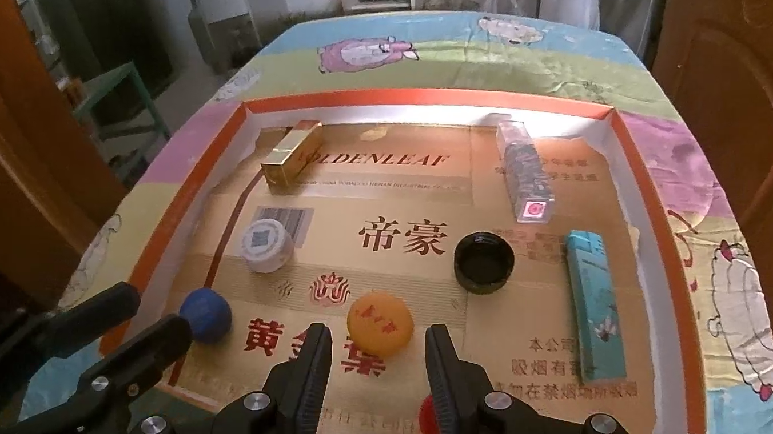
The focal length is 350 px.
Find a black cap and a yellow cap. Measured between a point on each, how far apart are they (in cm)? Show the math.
Black cap: at (485, 263), depth: about 16.8 cm
Yellow cap: at (380, 321), depth: about 15.6 cm
Difference across the image: about 5.7 cm
Depth difference = 16.8 - 15.6 = 1.2 cm
Total distance = sqrt(difference across the image^2 + depth difference^2) = sqrt(5.7^2 + 1.2^2) = 5.8 cm
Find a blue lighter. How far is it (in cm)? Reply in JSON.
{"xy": [596, 309], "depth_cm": 14.3}
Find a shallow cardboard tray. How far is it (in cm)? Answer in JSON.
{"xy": [630, 149], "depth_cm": 18.5}
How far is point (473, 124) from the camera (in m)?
0.248
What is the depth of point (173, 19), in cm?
190.2
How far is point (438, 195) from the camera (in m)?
0.211
